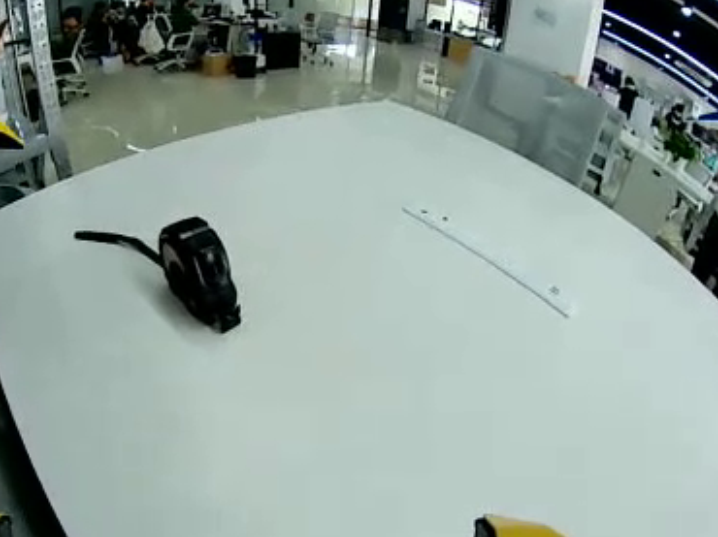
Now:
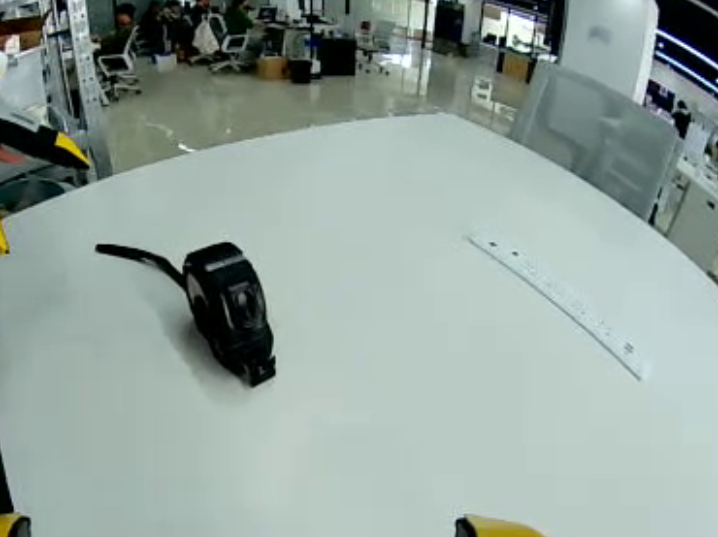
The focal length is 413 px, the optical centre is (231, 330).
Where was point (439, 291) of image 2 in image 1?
[378, 252]
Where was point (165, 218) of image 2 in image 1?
[134, 205]
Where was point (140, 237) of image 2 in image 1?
[112, 223]
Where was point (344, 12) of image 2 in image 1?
[288, 5]
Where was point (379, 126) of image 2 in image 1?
[325, 116]
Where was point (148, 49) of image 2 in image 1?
[94, 51]
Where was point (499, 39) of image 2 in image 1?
[444, 25]
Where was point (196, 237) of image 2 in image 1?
[166, 217]
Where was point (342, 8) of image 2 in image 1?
[286, 1]
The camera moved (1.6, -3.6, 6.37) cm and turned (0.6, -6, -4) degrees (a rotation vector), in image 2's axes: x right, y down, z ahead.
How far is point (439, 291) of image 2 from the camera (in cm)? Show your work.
Match in image 1: (378, 252)
Lens distortion: too large to triangulate
Depth by eye ≈ 39.8 cm
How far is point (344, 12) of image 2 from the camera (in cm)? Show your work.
Match in image 1: (288, 5)
Lens distortion: too large to triangulate
Depth by eye ≈ 434.4 cm
